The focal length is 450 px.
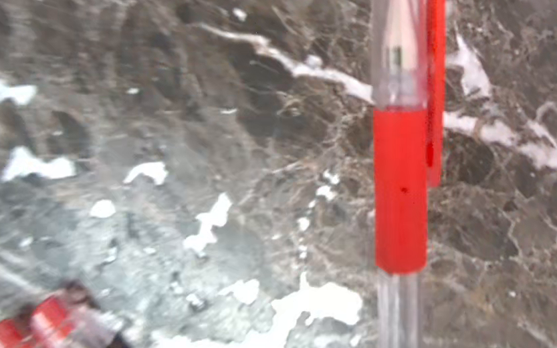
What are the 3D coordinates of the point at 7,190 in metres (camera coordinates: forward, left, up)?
(0.172, 0.082, -0.003)

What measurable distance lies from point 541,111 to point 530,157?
1.5cm

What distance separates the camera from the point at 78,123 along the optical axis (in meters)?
0.162

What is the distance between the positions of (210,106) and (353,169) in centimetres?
4.9

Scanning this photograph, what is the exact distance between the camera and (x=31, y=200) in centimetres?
17.1

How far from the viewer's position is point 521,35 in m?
0.126

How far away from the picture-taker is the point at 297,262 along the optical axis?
0.515 ft

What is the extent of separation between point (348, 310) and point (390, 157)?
0.088 m

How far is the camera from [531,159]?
133 mm

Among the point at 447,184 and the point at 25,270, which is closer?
the point at 447,184

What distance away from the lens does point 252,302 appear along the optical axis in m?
0.163

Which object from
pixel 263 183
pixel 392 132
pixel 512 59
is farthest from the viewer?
pixel 263 183

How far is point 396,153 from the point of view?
80mm

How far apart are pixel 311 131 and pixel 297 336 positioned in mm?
65

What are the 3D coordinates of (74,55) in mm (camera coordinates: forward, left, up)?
(158, 61, 36)

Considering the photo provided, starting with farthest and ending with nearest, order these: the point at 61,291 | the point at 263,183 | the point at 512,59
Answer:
the point at 61,291
the point at 263,183
the point at 512,59

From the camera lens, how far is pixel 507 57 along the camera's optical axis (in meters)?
0.128

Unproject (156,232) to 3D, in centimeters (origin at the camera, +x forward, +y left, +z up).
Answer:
(16.5, 3.7, -1.6)

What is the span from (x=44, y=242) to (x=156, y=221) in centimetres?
3.6

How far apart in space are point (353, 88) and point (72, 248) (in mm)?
103

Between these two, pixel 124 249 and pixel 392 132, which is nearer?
pixel 392 132

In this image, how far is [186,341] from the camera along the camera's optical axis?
6.72 inches

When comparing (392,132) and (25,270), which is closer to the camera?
(392,132)
